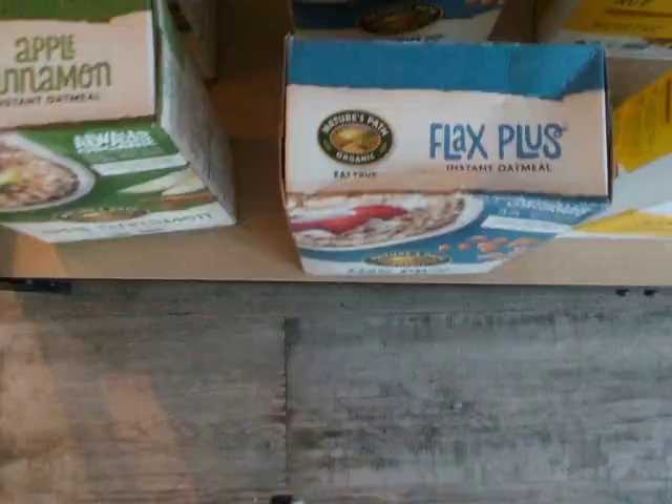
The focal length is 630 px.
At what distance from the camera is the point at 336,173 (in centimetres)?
24.1

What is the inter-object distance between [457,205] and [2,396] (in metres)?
0.420

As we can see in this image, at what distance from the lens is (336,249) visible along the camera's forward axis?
326 mm

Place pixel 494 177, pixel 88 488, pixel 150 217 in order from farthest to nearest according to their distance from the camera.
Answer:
pixel 88 488 > pixel 150 217 > pixel 494 177

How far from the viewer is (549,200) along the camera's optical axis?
24.2cm

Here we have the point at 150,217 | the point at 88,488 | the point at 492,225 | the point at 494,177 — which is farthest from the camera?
the point at 88,488

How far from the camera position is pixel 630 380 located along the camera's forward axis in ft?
1.683

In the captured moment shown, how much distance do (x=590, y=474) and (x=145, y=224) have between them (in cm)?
38.7

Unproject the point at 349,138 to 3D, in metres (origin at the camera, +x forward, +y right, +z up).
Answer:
(0.243, 0.002, 0.048)

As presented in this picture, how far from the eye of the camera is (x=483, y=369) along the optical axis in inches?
20.13

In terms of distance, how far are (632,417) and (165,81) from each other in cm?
44.3

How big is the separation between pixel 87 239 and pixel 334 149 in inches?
9.81

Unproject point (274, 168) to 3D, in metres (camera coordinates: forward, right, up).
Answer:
(0.443, -0.049, 0.066)

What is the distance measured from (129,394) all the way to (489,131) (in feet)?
1.238

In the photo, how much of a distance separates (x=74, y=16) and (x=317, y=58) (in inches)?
3.71

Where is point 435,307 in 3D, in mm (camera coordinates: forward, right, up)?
(516, 74, -36)

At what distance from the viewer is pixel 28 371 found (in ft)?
1.661

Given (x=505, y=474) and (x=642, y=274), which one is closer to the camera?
(x=642, y=274)

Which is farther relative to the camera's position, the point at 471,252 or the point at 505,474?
the point at 505,474

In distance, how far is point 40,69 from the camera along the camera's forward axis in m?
0.239

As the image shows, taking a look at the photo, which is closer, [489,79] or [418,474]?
[489,79]

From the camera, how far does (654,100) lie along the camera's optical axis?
0.294m

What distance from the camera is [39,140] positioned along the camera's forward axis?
0.239 m
